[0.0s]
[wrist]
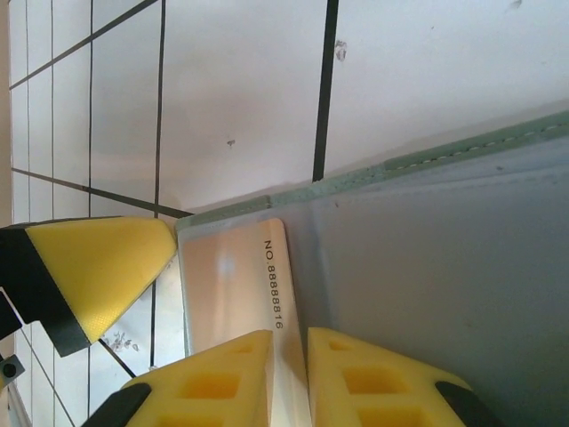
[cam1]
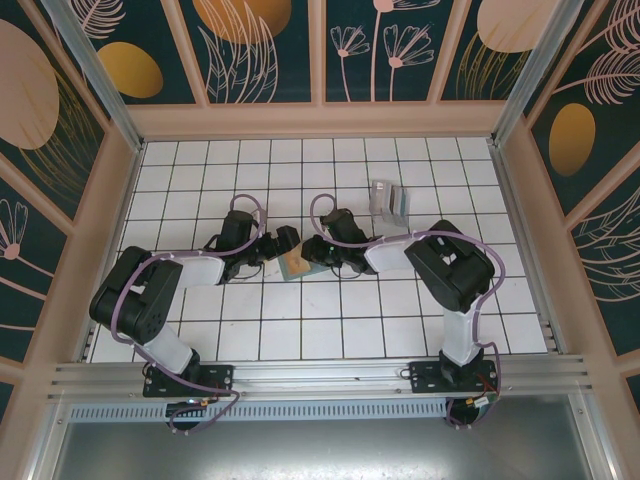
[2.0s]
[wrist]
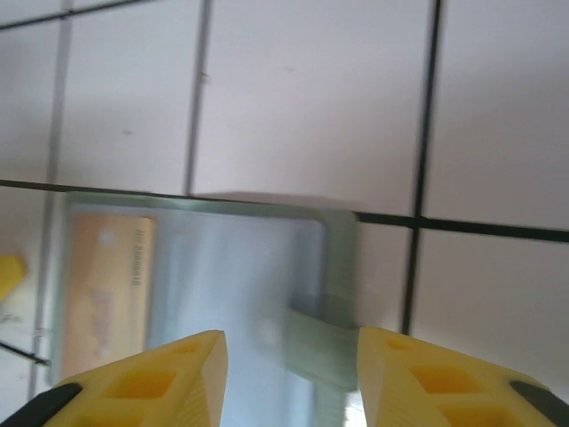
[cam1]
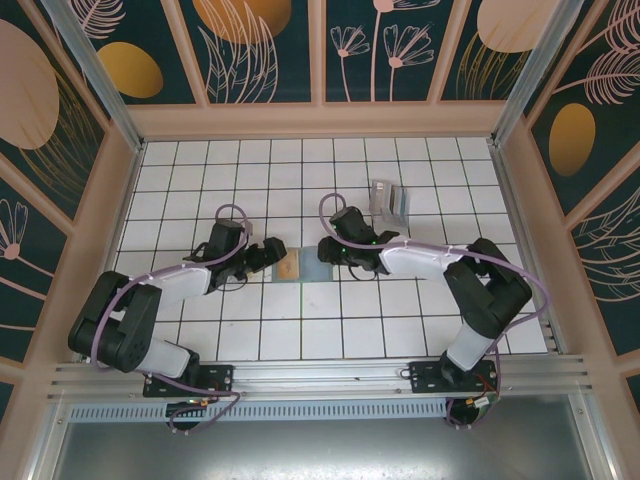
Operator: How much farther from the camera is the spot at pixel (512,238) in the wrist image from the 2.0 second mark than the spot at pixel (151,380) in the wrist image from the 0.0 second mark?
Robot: 1.8 inches
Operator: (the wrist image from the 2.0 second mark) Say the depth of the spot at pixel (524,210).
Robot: About 4.3 inches
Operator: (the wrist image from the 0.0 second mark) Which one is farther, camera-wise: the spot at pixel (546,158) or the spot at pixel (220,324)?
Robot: The spot at pixel (220,324)
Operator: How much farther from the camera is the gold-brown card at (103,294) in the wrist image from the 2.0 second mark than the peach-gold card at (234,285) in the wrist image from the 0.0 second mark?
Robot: 2.3 inches
